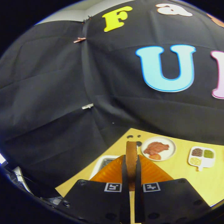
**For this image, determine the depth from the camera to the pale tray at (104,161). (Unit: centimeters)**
32.7 cm

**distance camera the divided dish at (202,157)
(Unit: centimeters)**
30.3 cm

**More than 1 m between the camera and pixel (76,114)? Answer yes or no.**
No

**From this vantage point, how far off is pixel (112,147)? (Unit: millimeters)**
618 mm

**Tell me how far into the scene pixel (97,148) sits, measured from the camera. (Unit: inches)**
36.4 in

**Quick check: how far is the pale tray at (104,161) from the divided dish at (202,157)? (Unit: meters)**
0.474 m

